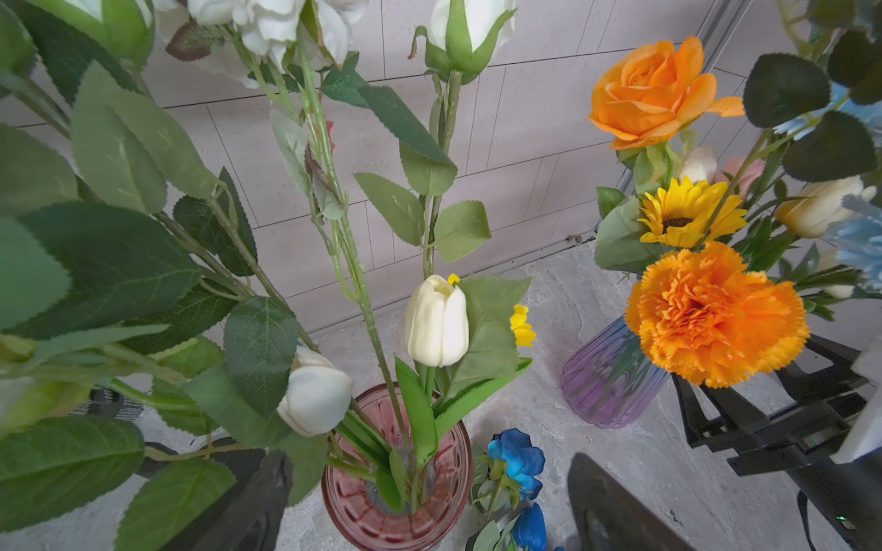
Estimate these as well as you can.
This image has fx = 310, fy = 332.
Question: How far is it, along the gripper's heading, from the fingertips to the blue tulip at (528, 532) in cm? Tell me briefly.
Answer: Something like 12.1 centimetres.

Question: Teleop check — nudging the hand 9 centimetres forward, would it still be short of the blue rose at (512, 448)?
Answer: yep

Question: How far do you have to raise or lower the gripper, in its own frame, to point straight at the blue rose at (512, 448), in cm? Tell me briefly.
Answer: Move the gripper 22.7 centimetres down.

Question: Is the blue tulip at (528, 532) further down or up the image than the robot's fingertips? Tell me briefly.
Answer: The blue tulip at (528, 532) is further down in the image.

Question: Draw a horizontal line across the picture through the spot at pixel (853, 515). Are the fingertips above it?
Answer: Yep.

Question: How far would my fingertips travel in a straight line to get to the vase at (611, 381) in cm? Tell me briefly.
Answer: It measures 35.3 centimetres.

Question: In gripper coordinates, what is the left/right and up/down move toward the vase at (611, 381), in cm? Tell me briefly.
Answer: Move the gripper 21.6 centimetres right and 17.4 centimetres down.

